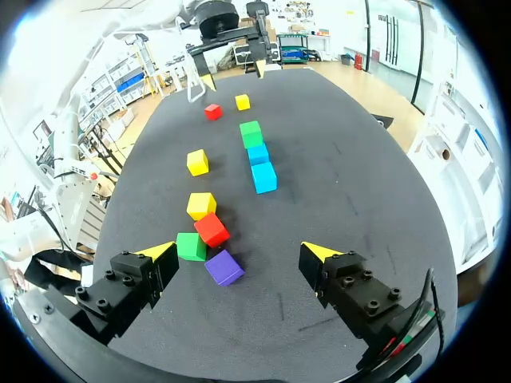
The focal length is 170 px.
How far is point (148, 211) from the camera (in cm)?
26.3
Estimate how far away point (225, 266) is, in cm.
16.3
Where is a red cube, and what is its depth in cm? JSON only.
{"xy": [211, 230], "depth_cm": 19.2}
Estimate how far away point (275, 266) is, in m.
0.18
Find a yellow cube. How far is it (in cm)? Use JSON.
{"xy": [197, 163], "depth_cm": 27.2}
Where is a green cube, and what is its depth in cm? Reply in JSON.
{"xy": [190, 245], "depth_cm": 18.4}
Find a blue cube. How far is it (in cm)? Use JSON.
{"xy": [263, 171], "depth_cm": 23.2}
